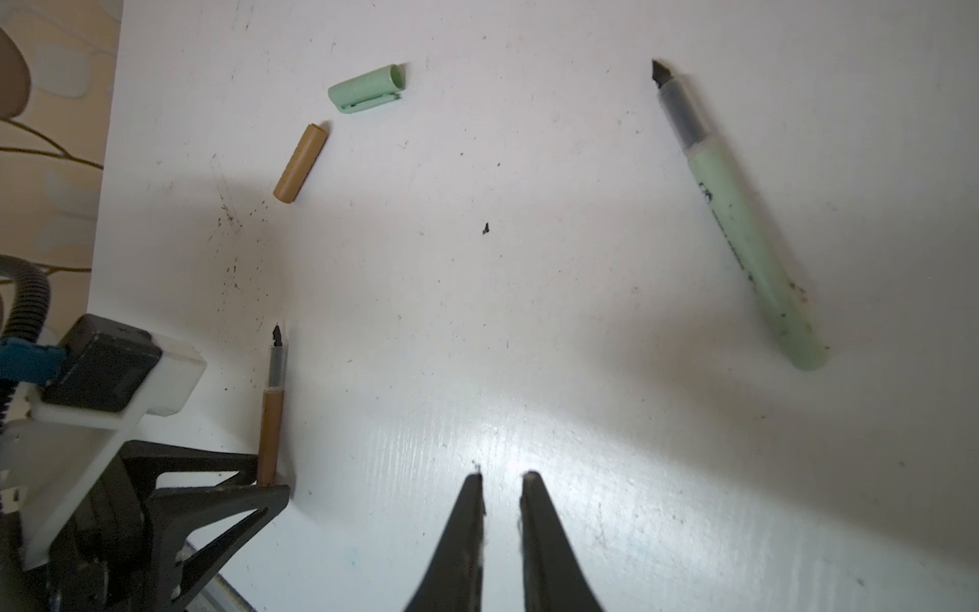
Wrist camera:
(1) If the pale green pen at column 709, row 158 were pulled directly toward the short tan-brown tube cap at column 314, row 136, would it move to the right or left in the image?
Solution: Left.
(2) If the tan-brown pen at column 273, row 396 and the pale green pen at column 709, row 158 were swept leftward together in the camera's view, which of the tan-brown pen at column 273, row 396 or the pale green pen at column 709, row 158 would be at the back, liable to be bumped from behind?
Solution: The pale green pen.
(3) If an ultrasonic sensor beside the lens pinged both, which echo would return first: the tan-brown pen at column 273, row 396 or the pale green pen at column 709, row 158?
Solution: The pale green pen.
